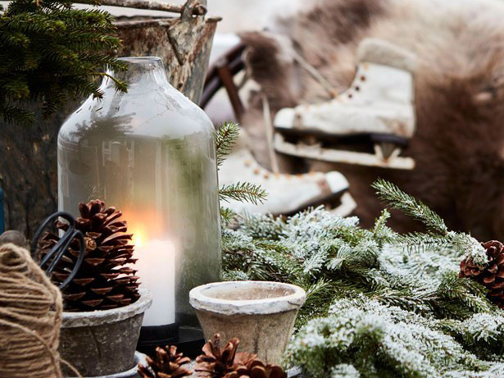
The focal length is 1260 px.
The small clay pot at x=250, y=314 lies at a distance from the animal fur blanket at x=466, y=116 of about 4 feet.
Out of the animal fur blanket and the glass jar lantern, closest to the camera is the glass jar lantern.
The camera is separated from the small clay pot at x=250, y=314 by 4 feet.
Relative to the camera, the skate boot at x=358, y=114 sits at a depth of 7 feet.
